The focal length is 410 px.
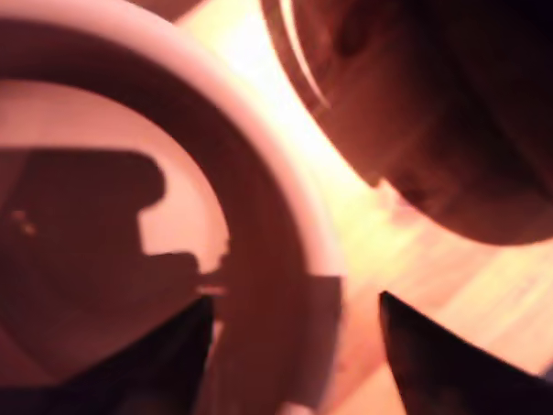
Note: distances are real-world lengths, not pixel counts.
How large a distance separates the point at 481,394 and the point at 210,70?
0.331 feet

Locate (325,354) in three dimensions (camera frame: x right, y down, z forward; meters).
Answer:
(0.017, 0.051, 0.142)

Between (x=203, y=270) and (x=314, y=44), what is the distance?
0.445 feet

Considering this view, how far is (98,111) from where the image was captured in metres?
0.20

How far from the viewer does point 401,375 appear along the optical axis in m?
0.11

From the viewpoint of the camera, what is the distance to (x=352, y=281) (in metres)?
0.25

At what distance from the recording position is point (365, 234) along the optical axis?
0.797ft

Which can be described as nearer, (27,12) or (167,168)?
(27,12)

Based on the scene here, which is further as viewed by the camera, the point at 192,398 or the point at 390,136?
the point at 390,136

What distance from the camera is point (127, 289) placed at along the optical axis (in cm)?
22.4

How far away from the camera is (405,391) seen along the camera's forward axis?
11.0 cm

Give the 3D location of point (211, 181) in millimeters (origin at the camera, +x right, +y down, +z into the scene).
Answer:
(-34, -13, 218)

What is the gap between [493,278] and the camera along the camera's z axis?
259 millimetres

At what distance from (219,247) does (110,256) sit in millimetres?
57

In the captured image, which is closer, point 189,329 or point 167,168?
point 189,329

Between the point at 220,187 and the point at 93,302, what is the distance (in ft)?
0.30

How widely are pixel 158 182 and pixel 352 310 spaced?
0.14m

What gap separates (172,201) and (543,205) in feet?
0.72

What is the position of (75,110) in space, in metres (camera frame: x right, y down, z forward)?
(-0.097, -0.047, 0.201)

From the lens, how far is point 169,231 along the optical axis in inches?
8.75

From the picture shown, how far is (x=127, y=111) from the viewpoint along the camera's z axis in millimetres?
205
